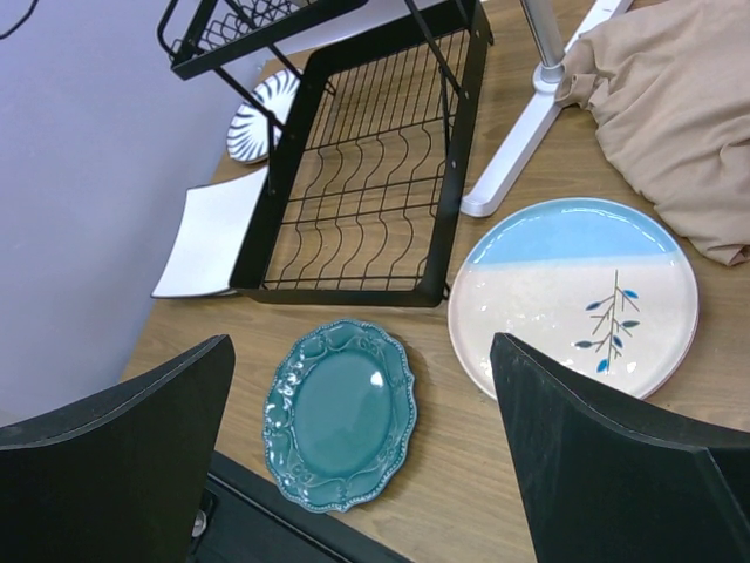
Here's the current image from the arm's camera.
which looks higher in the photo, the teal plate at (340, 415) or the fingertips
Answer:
The fingertips.
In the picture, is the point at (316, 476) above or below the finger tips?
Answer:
Below.
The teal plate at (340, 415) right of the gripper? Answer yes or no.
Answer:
No.
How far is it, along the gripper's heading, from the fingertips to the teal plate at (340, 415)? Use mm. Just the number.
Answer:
135
